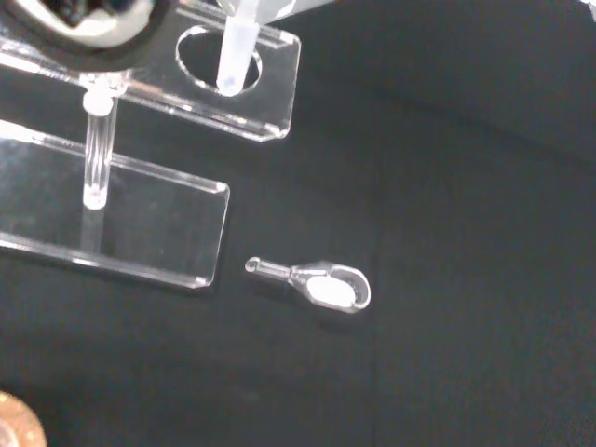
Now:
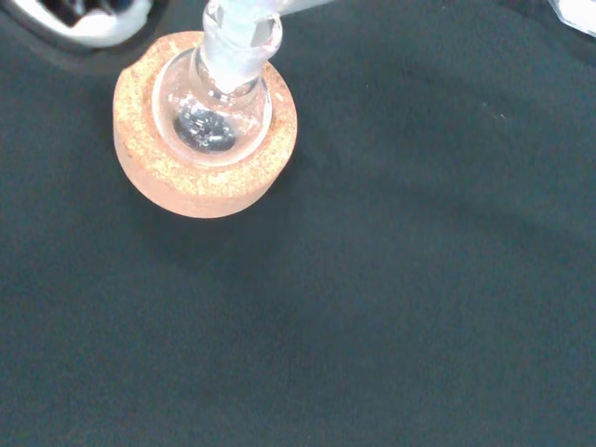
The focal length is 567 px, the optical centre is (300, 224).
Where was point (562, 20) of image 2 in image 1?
[311, 301]
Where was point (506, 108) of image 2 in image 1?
[256, 388]
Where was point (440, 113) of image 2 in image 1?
[195, 404]
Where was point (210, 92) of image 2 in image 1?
out of view
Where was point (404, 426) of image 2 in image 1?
out of view
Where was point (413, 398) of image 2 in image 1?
out of view
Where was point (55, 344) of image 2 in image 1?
out of view
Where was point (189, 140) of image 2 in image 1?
out of view
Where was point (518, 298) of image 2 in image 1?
out of view
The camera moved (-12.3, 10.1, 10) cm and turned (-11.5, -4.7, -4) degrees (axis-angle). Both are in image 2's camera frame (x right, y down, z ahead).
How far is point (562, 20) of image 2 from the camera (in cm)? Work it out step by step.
In image 1: (311, 301)
Lens distortion: small
With the camera's turn undone = (311, 301) rotated by (11.5, 4.7, 4) degrees = (356, 189)
Disparity in x = 356 − 562 = -206 px
Pixels from centre = 356 − 300 = 56 px
Depth = (focal length × move right − pixels from centre × move ahead) ÷ disparity = (567 × (-12.3) − 56 × 10) ÷ (-206) = (-6974.1 − 560) ÷ (-206) = -7534.1 ÷ (-206) = 36.6 cm
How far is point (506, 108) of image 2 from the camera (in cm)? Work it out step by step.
In image 1: (256, 388)
Lens distortion: small
With the camera's turn undone = (256, 388) rotated by (11.5, 4.7, 4) degrees = (296, 268)
Disparity in x = 296 − 506 = -210 px
Pixels from centre = 296 − 300 = -4 px
Depth = (focal length × move right − pixels from centre × move ahead) ÷ disparity = (567 × (-12.3) − (-4) × 10) ÷ (-210) = (-6974.1 − (-40)) ÷ (-210) = -6934.1 ÷ (-210) = 33.0 cm
